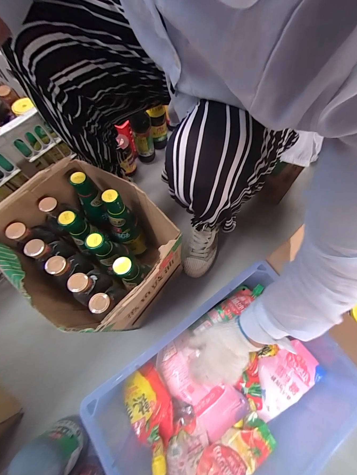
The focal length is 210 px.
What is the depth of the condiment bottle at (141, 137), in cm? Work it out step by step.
Edges: (137, 112), (150, 162)
True span ≈ 16.6 cm
Span in the image = √((150 − 137)² + (162 − 112)²) = 52 px
Distance from the camera = focal length × true span ÷ span in the image = 210 × 16.6 ÷ 52 = 67.0 cm
